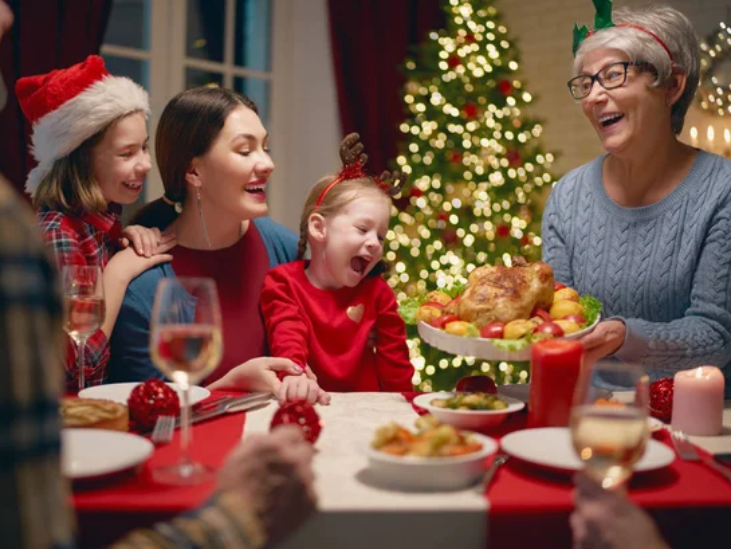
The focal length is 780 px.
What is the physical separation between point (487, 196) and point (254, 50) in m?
2.21

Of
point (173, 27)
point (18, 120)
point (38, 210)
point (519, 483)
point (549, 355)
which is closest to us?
point (519, 483)

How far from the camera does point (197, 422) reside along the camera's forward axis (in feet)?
5.26

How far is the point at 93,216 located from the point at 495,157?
362 centimetres

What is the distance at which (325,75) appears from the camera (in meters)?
6.17

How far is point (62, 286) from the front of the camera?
161 centimetres

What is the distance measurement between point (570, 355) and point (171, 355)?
0.77 meters

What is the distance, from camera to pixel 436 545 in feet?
3.76

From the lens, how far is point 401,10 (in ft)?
19.9

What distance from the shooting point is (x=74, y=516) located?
1.15 meters

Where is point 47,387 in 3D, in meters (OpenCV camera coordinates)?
(-0.30, 0.11, 0.73)

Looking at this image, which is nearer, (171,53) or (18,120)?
(18,120)

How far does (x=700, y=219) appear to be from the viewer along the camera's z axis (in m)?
2.22

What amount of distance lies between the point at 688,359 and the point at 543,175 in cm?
382

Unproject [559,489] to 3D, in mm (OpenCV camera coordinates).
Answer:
(309, 341, 1247)

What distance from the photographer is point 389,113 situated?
19.9ft

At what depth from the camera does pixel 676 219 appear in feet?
7.43

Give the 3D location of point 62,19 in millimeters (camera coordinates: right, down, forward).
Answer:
(-1642, -1381, 4238)

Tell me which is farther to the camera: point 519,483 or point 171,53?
point 171,53

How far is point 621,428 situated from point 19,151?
12.1ft

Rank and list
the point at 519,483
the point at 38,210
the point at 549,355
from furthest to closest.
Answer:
the point at 38,210
the point at 549,355
the point at 519,483

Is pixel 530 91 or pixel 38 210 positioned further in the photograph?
pixel 530 91

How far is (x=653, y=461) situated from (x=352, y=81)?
515 cm
